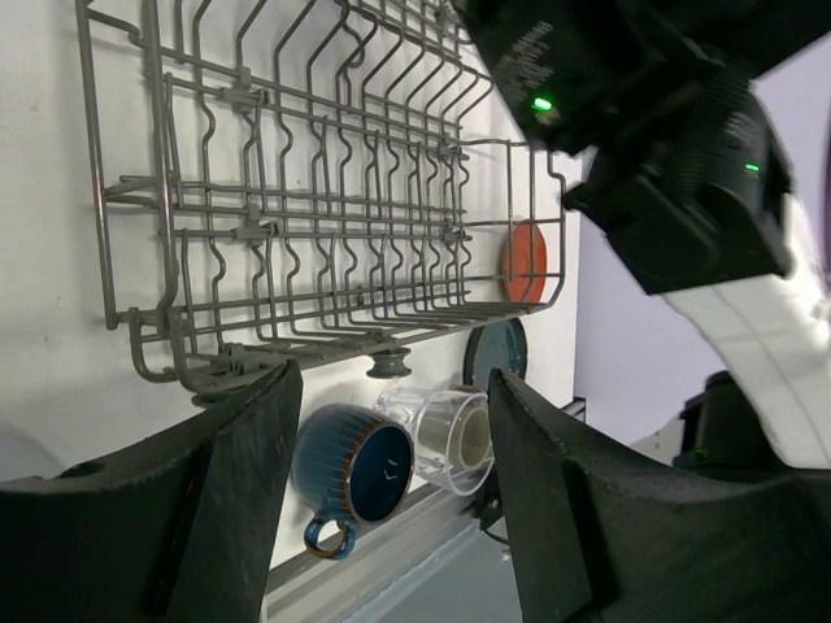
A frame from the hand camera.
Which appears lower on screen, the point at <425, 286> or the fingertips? the fingertips
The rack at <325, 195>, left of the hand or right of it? left
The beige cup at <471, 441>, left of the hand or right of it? right
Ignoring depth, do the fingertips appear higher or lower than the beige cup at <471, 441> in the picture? higher
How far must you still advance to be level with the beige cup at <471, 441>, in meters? 0.134 meters
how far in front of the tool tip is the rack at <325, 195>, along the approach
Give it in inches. 9.0 inches
